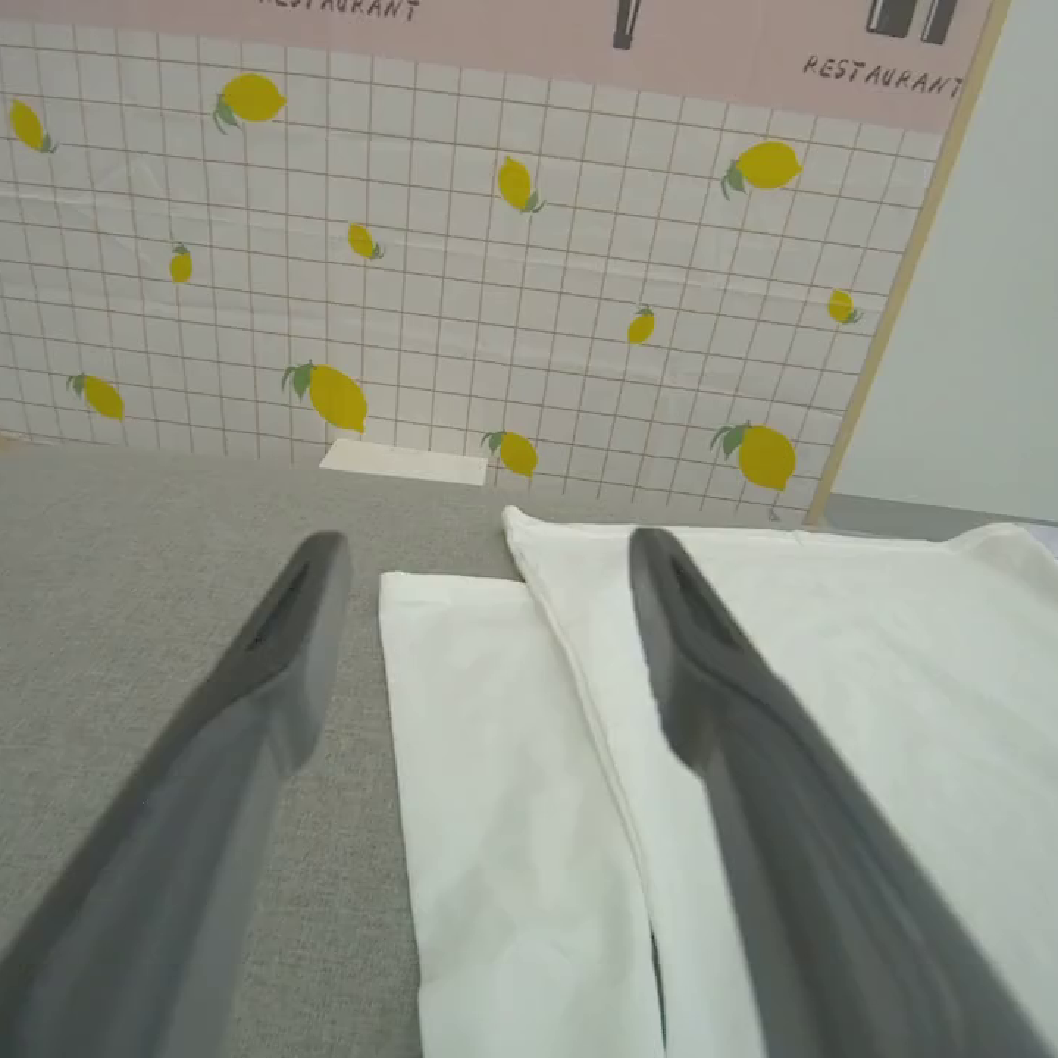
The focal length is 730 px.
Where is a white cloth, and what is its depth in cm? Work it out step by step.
Location: (520, 864)
Edge pixels: (403, 827), (614, 806)
Span in pixels = sqrt((614 - 403)^2 + (827 - 806)^2) = 212 px
Real span ≈ 8.0 cm
Distance from the camera = focal length * real span / span in pixels = 730 * 8.0 / 212 = 27.5 cm
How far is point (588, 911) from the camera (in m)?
0.239
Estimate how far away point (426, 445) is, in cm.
103.9
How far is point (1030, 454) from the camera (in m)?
1.134
